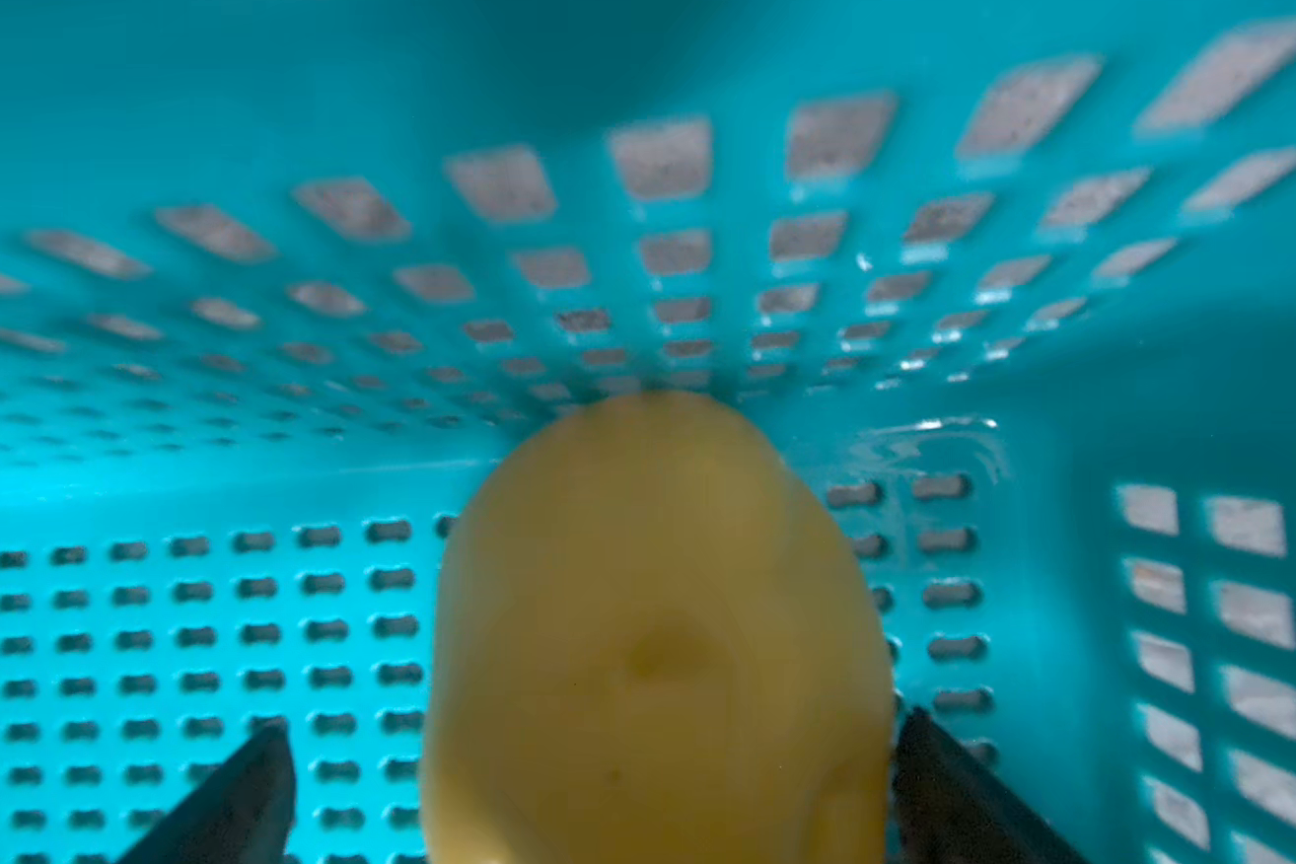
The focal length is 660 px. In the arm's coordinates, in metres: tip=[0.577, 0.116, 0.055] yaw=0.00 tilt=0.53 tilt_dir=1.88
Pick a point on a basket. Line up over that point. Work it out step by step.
Basket: at (95, 683)
Going straight down, the gripper lands at: (590, 763)
Gap right in the image ≈ -0.118 m
Gap up in the image ≈ -0.009 m (as if seen from straight overhead; perspective puts the point's pixel above the landing spot)
Image right, in the arm's axes = (cos(yaw), sin(yaw)) = (cos(0.00), sin(0.00)) = (1.000, 0.000)
Image up, in the arm's axes = (-sin(yaw), cos(yaw)) = (0.000, 1.000)
Move = gap right × image right + gap up × image up = -0.118 × (1.000, 0.000) + (-0.009) × (0.000, 1.000) = (-0.118, -0.009) m
New position = tip + move = (0.577, 0.116) + (-0.118, -0.009) = (0.459, 0.107) m
Length of the move = √((-0.118)² + (-0.009)²) = 0.118 m
Lined up to begin with (within 0.02 m)? 0.118 ≥ 0.02, so no
